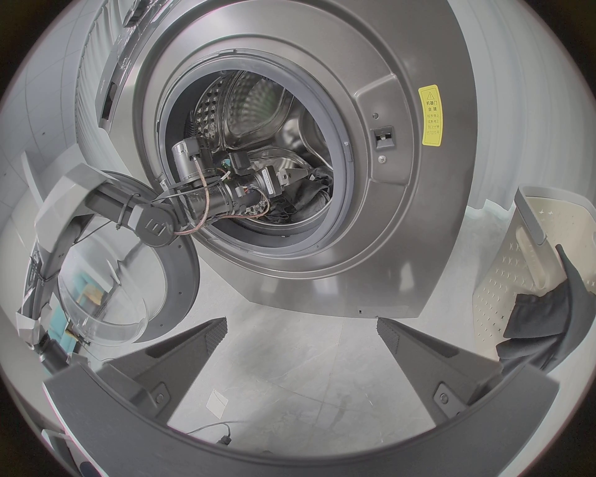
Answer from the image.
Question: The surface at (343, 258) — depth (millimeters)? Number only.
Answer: 271

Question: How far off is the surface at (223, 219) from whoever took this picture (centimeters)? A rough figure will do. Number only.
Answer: 34

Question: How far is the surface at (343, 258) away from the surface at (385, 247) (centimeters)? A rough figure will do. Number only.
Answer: 8

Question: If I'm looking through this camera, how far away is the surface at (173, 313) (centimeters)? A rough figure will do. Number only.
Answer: 33

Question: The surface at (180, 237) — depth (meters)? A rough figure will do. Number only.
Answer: 0.30

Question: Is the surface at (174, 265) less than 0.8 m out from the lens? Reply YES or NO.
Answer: YES

